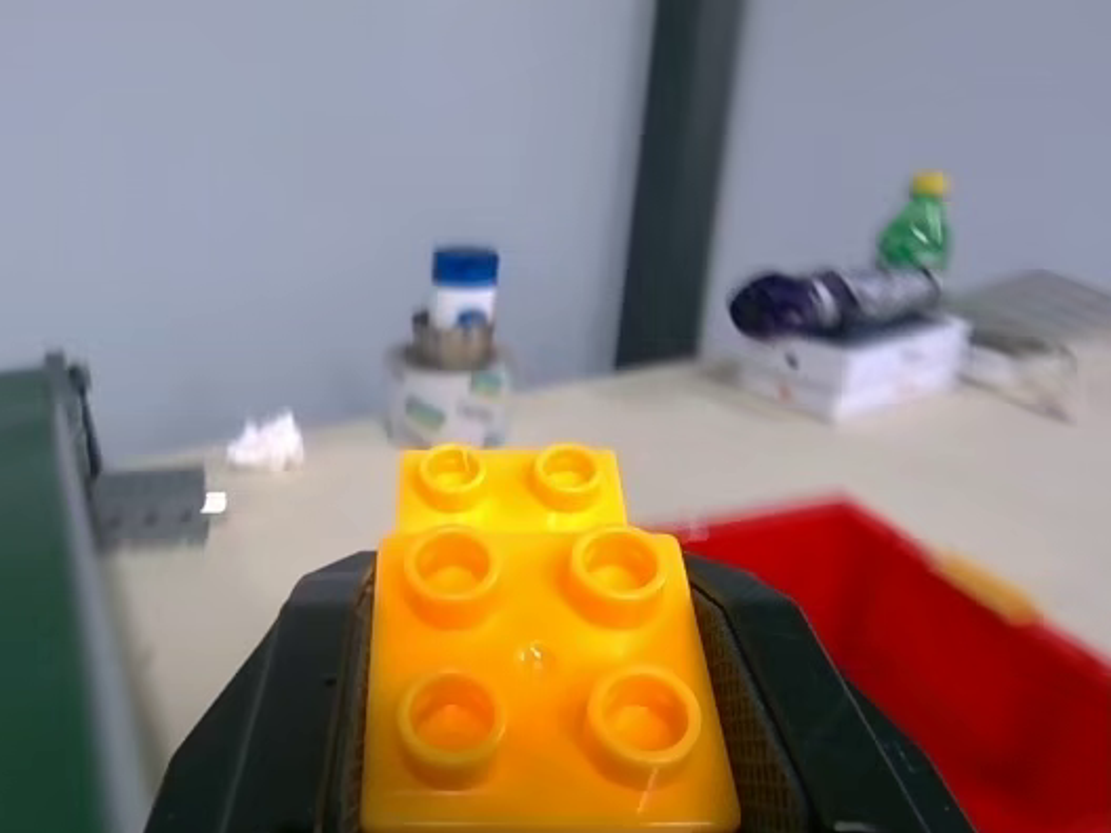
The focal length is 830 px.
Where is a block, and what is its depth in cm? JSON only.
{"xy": [560, 489], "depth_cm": 10.0}
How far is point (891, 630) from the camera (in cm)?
32.0
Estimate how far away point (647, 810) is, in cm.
6.9
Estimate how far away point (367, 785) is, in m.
0.072
